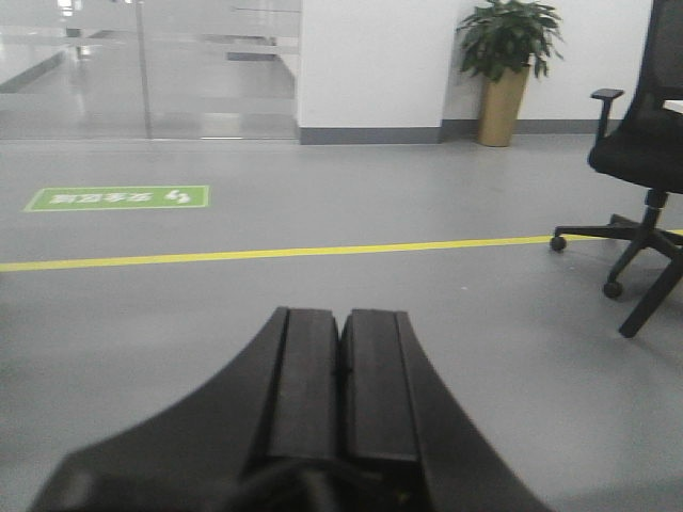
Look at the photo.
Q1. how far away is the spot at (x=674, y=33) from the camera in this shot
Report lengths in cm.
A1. 164 centimetres

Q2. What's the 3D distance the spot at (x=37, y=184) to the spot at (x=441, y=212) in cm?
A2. 195 centimetres

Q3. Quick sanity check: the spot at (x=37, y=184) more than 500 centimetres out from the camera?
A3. nope

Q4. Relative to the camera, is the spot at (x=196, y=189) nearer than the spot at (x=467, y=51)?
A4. yep

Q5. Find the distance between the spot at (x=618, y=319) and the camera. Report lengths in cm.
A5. 173 centimetres

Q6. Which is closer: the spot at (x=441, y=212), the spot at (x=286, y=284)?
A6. the spot at (x=286, y=284)

